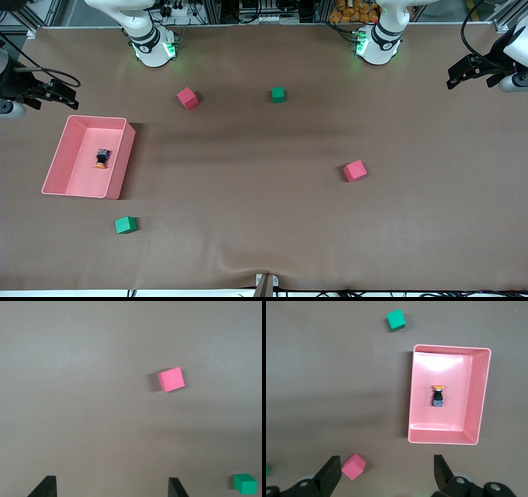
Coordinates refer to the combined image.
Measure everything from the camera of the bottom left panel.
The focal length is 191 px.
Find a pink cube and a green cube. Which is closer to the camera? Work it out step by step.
Pink cube: pixel (171, 378), depth ≈ 56.2 cm
Green cube: pixel (245, 484), depth ≈ 63.9 cm
Compare the depths: 56.2 < 63.9
Answer: pink cube
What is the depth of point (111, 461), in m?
0.685
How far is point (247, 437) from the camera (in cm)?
65.6
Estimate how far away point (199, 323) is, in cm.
58.0
